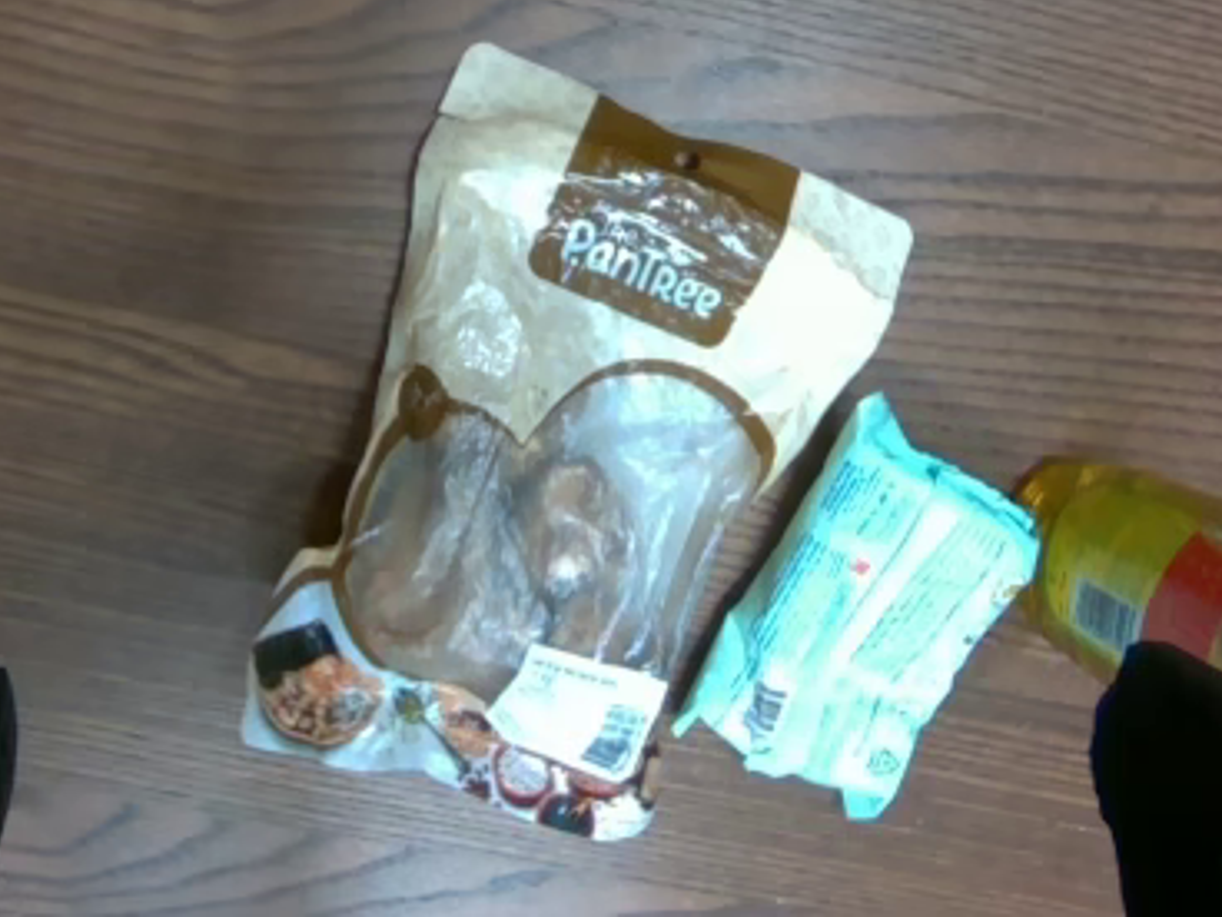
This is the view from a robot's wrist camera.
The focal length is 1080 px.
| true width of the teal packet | 3 in |
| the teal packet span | 5 in |
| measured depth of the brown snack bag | 13 in |
